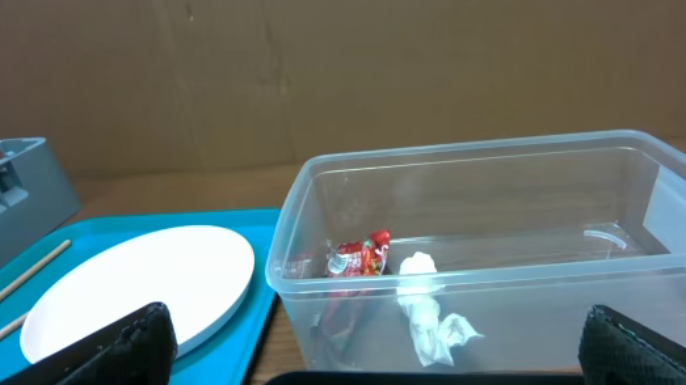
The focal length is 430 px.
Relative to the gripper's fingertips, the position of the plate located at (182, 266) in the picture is higher.
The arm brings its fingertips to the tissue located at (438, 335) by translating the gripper 4.1 cm right, 14.3 cm down and 13.7 cm forward.
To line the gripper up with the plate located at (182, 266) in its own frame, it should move 19.5 cm left and 19.2 cm down.
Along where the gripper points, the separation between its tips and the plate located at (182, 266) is 27.4 cm.
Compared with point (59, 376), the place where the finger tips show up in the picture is higher.
